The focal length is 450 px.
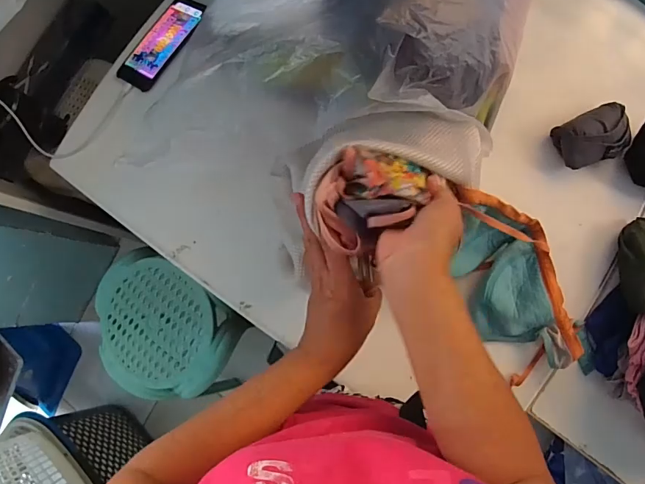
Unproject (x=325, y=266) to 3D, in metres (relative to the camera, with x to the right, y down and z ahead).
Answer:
(0.003, 0.022, 0.417)

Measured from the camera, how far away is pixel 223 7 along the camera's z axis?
1.433ft

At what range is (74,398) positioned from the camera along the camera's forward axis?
4.646 ft

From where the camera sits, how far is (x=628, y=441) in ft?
1.567

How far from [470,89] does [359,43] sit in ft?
0.418

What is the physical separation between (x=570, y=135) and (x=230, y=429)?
51.6 centimetres

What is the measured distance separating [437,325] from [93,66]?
1.003 metres

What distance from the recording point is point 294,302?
1.830 feet

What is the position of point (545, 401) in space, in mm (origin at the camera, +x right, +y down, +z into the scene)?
(293, 199, 510)

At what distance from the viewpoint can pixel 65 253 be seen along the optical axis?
1.254 meters

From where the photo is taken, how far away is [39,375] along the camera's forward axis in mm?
1432

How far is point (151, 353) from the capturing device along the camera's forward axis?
2.850 feet

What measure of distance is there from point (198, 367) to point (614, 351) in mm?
743

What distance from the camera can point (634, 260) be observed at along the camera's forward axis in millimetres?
472

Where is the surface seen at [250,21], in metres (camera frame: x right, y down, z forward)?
(-0.069, -0.222, 0.408)

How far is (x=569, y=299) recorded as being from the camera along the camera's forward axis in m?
0.522
